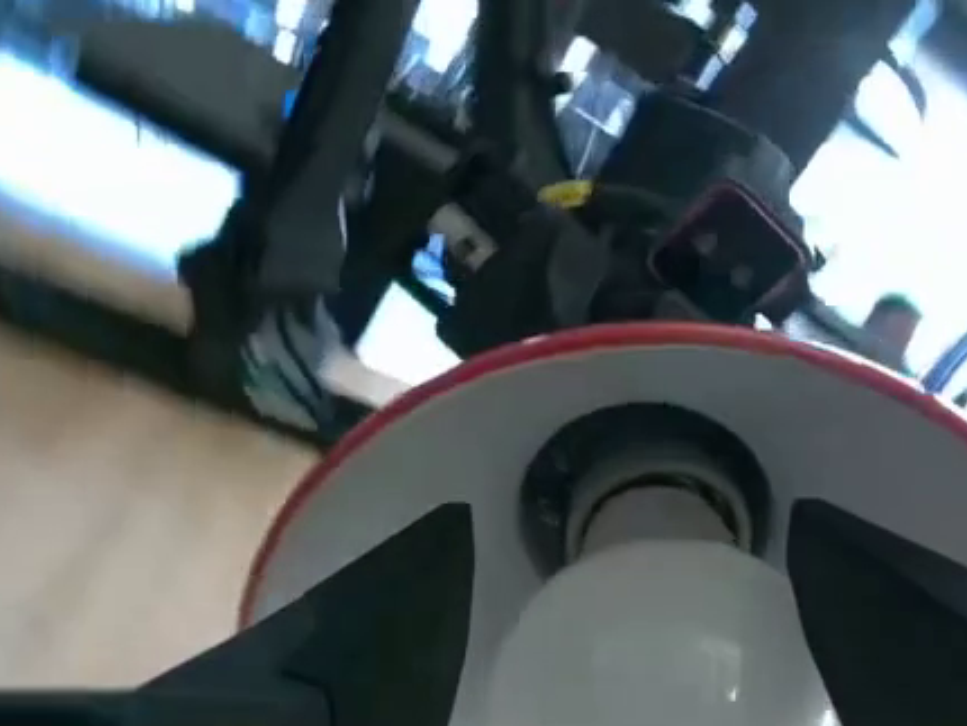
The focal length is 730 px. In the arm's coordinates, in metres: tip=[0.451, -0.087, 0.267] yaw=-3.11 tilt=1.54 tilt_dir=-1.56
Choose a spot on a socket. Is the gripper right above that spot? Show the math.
Socket: pixel (639, 486)
Spot straight below the gripper: (564, 620)
Gap right in the image ~ 0.005 m
Gap up in the image ~ 0.022 m
Image right, in the arm's axes = (cos(yaw), sin(yaw)) = (cos(-3.11), sin(-3.11)) = (-1.000, -0.032)
Image up, in the arm's axes = (-sin(yaw), cos(yaw)) = (0.032, -1.000)
Move = gap right * image right + gap up * image up = 0.005 * (-1.000, -0.032) + 0.022 * (0.032, -1.000) = (-0.004, -0.022) m
New position = tip + move = (0.451, -0.087) + (-0.004, -0.022) = (0.447, -0.109) m
Length of the move = sqrt((-0.004)**2 + (-0.022)**2) = 0.022 m
Lined up (within 0.02 m)? 0.022 >= 0.02, so no
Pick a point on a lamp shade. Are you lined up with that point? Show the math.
Lamp shade: pixel (657, 385)
Spot straight below the gripper: (564, 620)
Gap right in the image ~ -0.003 m
Gap up in the image ~ 0.023 m
Image right, in the arm's axes = (cos(yaw), sin(yaw)) = (cos(-3.11), sin(-3.11)) = (-1.000, -0.032)
Image up, in the arm's axes = (-sin(yaw), cos(yaw)) = (0.032, -1.000)
Move = gap right * image right + gap up * image up = -0.003 * (-1.000, -0.032) + 0.023 * (0.032, -1.000) = (0.004, -0.023) m
New position = tip + move = (0.451, -0.087) + (0.004, -0.023) = (0.455, -0.110) m
Length of the move = sqrt(0.004**2 + (-0.023)**2) = 0.023 m
Lined up (within 0.02 m)? 0.023 >= 0.02, so no
